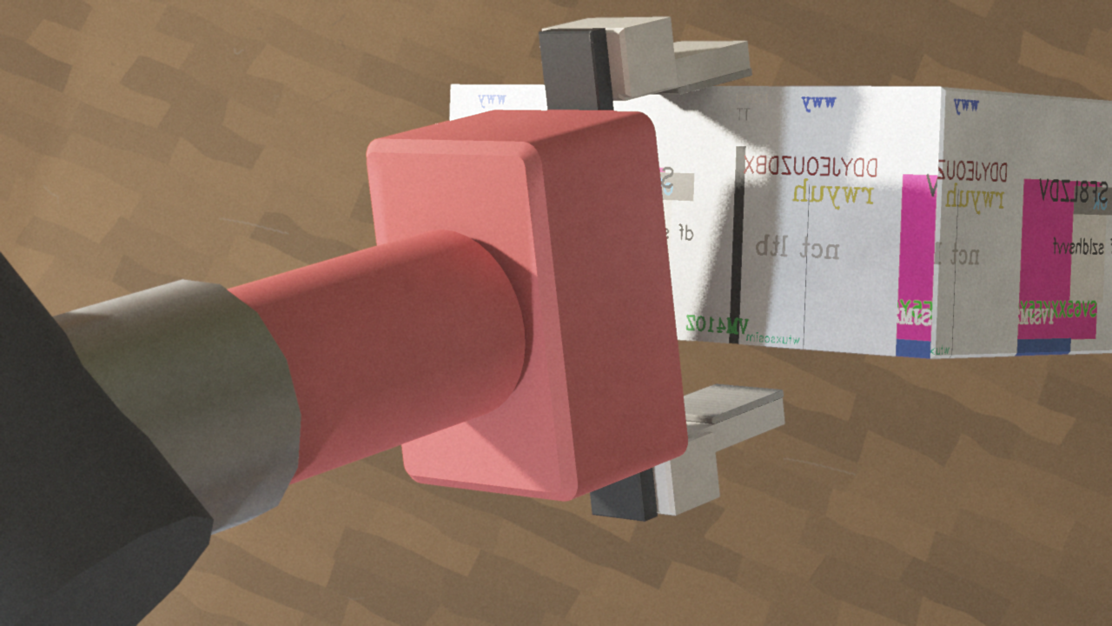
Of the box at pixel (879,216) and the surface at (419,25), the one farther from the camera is the surface at (419,25).
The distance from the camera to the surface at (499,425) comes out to 72.9 cm.
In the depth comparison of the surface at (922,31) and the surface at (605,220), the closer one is the surface at (605,220).
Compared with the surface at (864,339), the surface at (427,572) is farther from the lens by 97.4 cm.
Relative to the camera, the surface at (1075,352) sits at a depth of 77.9 cm.
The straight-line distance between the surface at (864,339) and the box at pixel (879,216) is 3.0 cm.
